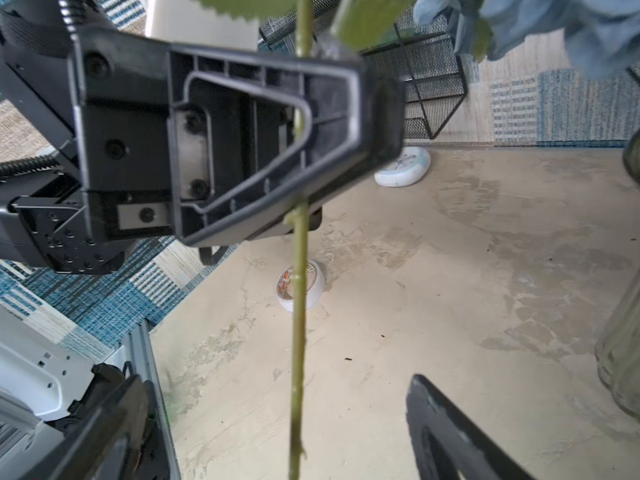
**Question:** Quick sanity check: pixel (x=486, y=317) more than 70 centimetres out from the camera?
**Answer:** nope

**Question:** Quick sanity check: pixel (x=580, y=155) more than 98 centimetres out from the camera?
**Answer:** nope

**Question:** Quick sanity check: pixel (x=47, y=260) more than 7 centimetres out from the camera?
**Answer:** yep

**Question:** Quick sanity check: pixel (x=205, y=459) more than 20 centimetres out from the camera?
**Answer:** yep

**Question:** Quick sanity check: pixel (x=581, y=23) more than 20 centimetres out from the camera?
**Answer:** nope

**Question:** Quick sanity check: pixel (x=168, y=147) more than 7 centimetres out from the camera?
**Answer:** yep

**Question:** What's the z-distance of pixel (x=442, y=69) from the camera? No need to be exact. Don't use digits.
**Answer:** fifty-seven centimetres

